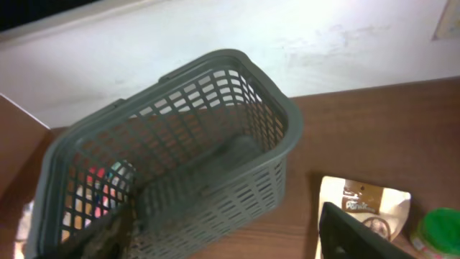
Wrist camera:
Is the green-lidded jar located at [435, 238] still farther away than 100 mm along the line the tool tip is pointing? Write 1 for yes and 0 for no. 1
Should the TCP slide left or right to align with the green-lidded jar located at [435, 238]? Right
